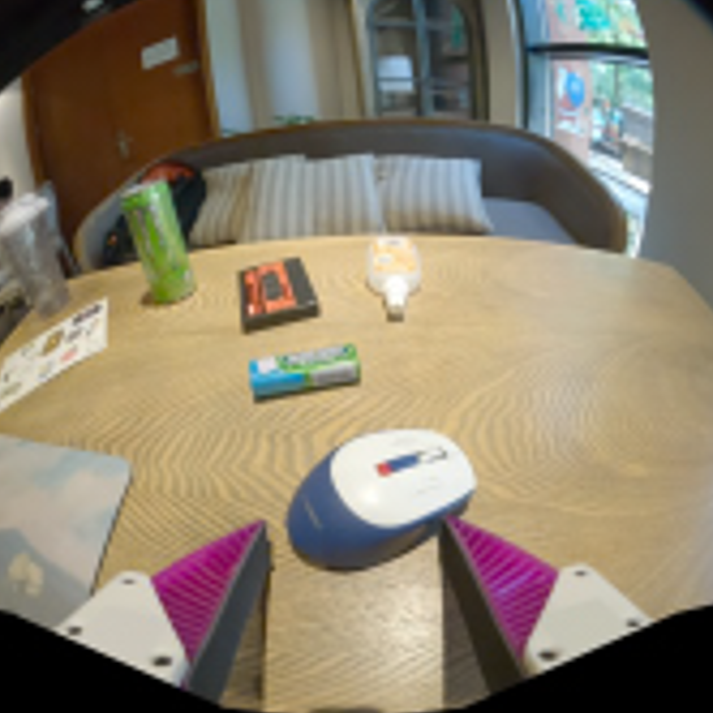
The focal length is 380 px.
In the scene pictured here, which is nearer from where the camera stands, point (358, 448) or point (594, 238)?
point (358, 448)

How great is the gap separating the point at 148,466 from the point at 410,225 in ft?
3.19

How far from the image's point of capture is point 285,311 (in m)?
0.36

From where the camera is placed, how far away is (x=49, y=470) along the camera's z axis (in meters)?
0.23

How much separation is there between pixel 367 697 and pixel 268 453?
0.560ft

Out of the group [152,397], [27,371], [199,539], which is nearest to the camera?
[199,539]

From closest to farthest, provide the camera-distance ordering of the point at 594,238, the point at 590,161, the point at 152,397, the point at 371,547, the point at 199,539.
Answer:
the point at 371,547 → the point at 199,539 → the point at 152,397 → the point at 594,238 → the point at 590,161

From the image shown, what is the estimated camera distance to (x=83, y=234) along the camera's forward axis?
102.8 centimetres

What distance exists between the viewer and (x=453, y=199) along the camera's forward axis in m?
1.03

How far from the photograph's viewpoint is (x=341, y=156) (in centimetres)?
128.2

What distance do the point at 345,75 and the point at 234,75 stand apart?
83.7 cm

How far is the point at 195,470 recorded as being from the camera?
0.24 m

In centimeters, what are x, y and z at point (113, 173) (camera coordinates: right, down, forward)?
(-209.5, -165.4, 247.7)

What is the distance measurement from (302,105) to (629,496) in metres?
2.87

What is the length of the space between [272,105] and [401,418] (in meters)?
2.80

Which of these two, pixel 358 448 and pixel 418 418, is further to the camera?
pixel 418 418

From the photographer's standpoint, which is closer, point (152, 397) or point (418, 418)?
point (418, 418)

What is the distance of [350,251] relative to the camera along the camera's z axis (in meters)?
0.48

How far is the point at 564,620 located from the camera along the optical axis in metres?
0.07

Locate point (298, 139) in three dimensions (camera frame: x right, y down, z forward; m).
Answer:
(-0.217, -0.853, 1.282)

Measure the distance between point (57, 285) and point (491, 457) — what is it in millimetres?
646

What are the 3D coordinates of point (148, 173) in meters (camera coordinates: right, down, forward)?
(-0.896, -0.819, 1.312)

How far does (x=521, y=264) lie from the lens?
1.440ft
